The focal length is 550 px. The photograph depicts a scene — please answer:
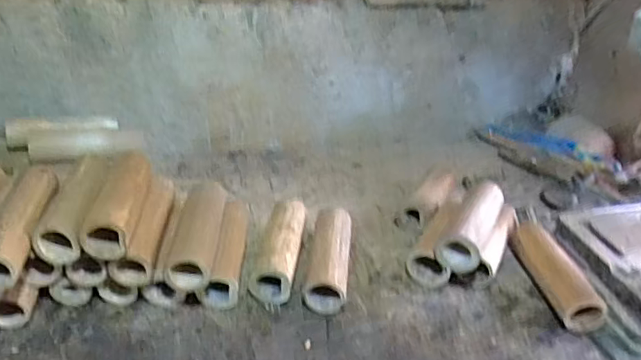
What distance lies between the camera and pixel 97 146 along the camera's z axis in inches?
34.72

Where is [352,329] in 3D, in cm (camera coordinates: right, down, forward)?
(4.0, 19.1, 70.7)

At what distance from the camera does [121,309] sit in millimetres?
693

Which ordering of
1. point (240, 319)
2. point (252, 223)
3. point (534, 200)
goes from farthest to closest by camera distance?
point (534, 200) → point (252, 223) → point (240, 319)

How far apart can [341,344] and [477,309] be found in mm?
206

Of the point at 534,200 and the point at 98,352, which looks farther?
the point at 534,200

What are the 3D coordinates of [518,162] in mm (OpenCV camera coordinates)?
(400, -36, 1153)

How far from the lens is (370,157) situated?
1122 millimetres

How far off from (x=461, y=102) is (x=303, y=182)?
1.385 ft

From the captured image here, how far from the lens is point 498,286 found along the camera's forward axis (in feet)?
2.679

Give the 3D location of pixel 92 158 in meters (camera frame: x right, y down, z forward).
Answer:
(-0.316, -0.030, 0.743)

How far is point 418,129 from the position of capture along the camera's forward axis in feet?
4.008

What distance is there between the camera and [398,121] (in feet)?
3.901

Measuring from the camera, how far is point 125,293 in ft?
2.280

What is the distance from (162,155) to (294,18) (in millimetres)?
360

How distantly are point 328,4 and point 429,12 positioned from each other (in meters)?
0.203

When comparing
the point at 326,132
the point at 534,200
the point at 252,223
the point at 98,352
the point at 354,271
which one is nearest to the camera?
the point at 98,352

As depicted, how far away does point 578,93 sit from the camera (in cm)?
121.4

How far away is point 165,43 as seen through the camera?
0.971 metres

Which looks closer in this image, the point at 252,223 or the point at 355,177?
the point at 252,223

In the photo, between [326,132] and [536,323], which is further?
[326,132]

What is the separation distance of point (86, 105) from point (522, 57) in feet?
2.894

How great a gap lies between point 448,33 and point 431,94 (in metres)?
0.132
